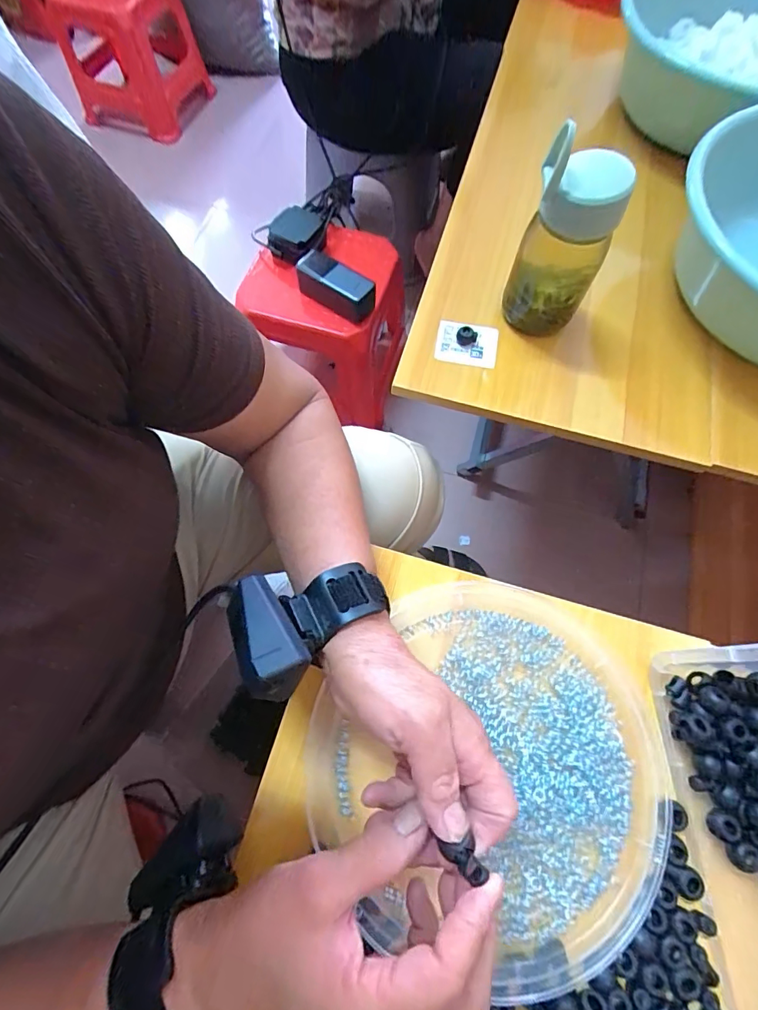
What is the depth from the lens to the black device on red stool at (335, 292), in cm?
71.7
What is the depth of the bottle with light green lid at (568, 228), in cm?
39.1
